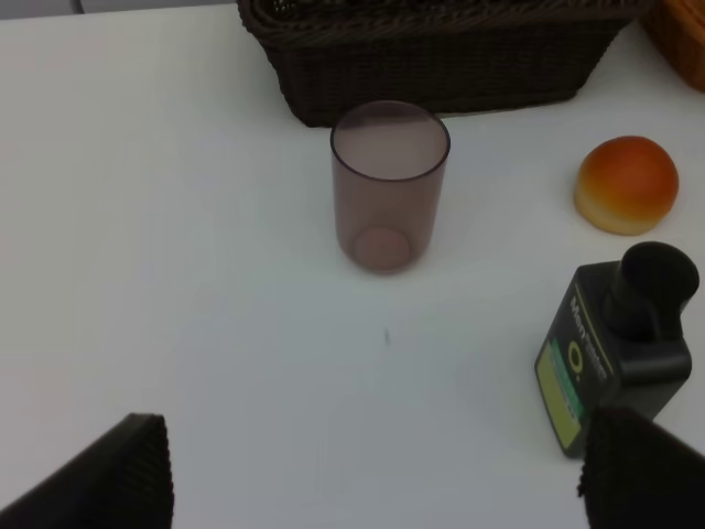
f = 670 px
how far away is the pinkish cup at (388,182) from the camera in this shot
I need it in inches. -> 13.9 in.
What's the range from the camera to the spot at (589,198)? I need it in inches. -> 17.7 in.
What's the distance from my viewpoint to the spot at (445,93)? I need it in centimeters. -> 50.2 cm.
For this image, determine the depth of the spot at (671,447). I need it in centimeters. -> 10.1 cm.
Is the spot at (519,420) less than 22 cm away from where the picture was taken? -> No.
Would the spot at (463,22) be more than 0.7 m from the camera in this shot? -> No.
